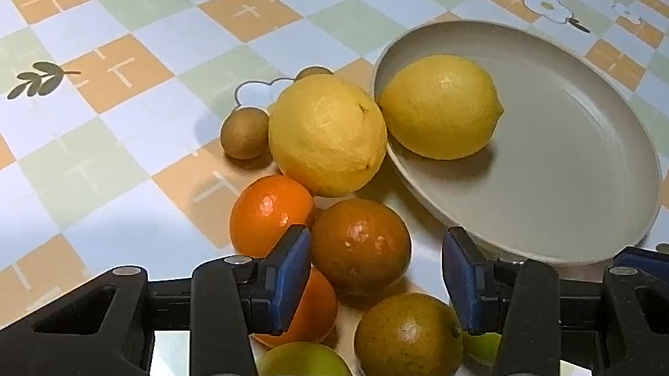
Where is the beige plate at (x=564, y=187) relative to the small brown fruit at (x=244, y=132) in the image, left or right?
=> right
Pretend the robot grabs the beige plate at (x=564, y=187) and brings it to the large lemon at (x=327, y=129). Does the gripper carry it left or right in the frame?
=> left
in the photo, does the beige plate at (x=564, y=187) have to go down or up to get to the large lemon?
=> up
